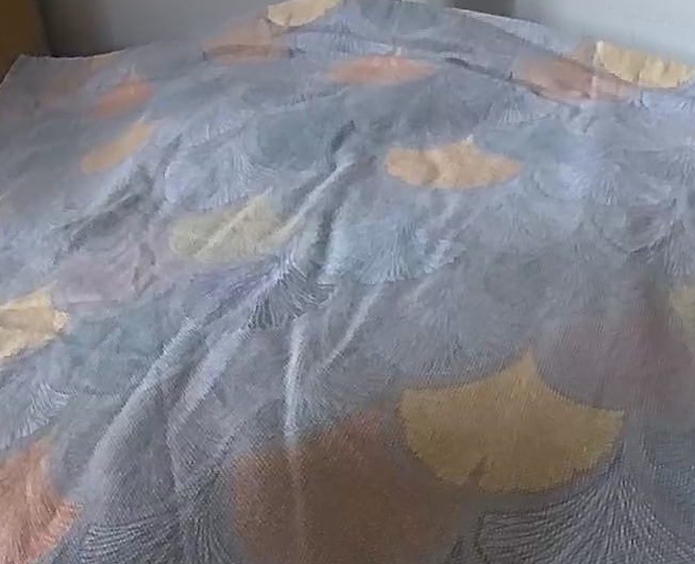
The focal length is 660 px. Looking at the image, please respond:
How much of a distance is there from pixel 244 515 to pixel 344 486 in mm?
25

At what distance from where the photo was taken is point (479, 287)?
0.658 ft

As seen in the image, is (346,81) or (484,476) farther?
(346,81)

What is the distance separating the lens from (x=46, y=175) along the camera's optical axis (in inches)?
13.50

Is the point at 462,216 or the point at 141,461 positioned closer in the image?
the point at 141,461

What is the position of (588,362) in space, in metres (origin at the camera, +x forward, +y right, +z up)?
(0.167, 0.064, -0.021)

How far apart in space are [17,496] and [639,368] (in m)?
0.179

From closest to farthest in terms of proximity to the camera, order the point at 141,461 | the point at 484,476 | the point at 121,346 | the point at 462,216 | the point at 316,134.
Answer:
1. the point at 484,476
2. the point at 141,461
3. the point at 121,346
4. the point at 462,216
5. the point at 316,134

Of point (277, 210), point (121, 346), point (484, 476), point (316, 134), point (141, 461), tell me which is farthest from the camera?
point (316, 134)

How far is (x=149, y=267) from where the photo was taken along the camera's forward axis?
243 mm

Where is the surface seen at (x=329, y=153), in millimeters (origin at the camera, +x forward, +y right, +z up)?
(285, -10, 56)

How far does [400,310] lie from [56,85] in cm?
41.4

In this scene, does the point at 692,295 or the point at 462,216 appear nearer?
the point at 692,295

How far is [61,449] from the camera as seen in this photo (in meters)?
0.176

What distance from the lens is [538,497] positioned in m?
0.136

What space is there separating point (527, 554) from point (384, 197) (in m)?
0.159

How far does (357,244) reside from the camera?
22.9 centimetres

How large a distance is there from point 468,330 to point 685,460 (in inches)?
2.83

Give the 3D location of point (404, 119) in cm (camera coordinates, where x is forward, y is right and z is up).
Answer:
(29.6, 2.3, 7.5)

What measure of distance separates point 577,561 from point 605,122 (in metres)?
0.226

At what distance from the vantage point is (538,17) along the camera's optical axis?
38.8 cm

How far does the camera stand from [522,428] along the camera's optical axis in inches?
6.02

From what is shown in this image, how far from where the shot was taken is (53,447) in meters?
0.178
